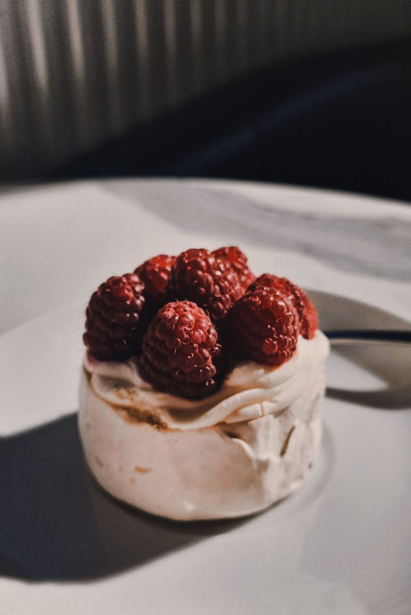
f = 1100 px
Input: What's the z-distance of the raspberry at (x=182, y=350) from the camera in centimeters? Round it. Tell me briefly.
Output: The raspberry at (x=182, y=350) is at a depth of 27 cm.
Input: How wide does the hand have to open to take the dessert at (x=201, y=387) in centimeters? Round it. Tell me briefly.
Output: To grasp the dessert at (x=201, y=387), the gripper must open about 6 cm.
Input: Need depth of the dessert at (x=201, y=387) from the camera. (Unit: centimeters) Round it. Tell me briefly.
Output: Along the camera's viewing axis, the dessert at (x=201, y=387) is 27 cm out.
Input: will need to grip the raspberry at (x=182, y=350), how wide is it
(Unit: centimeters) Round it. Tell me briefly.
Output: The true width of the raspberry at (x=182, y=350) is 2 cm.
